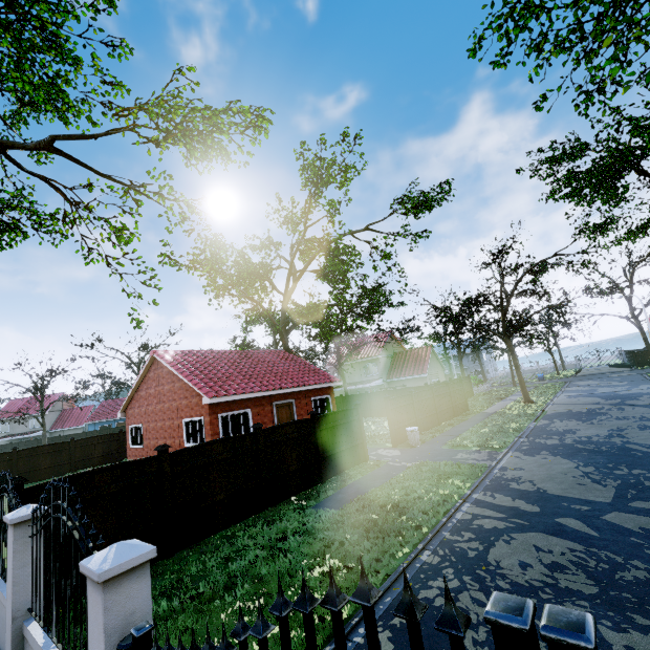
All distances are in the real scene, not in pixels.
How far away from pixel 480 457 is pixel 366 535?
748 centimetres

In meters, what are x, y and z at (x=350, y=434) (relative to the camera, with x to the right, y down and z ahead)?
(1.10, 4.70, 14.33)

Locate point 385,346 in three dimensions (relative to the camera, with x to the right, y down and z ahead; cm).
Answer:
(776, 280, 4309)

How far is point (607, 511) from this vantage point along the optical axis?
7.38 metres

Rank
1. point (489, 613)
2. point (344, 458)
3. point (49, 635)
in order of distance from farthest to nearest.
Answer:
point (344, 458) → point (49, 635) → point (489, 613)

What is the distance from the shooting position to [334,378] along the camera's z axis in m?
24.0

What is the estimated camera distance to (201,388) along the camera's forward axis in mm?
16595

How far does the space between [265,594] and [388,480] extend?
6.61 m

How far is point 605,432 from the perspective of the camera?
46.5 feet

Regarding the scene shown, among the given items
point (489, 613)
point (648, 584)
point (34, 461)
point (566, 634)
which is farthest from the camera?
point (34, 461)

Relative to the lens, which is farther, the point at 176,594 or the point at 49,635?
the point at 176,594

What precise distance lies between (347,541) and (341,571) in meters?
1.28

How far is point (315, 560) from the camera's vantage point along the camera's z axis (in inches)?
289

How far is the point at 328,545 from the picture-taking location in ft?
25.1

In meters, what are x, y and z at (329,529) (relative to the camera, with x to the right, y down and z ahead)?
(0.12, 5.12, 8.33)

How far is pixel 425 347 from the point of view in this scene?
4159cm

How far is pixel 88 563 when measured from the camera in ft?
8.84

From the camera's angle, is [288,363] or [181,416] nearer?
[181,416]

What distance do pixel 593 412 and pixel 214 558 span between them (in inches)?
834

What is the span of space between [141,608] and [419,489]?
9.26 m

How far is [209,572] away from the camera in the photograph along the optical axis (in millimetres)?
6967

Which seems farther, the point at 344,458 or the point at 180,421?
the point at 180,421

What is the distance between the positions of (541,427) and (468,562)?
13.9 metres
